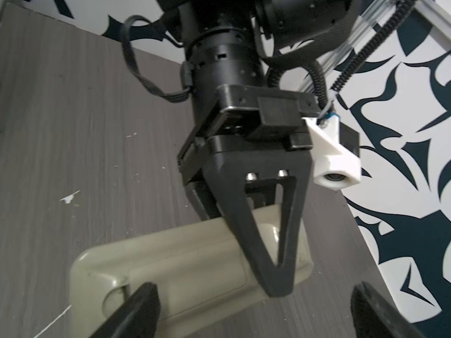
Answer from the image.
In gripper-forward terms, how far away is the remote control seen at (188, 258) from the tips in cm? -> 2.6
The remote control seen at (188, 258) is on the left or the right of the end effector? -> left
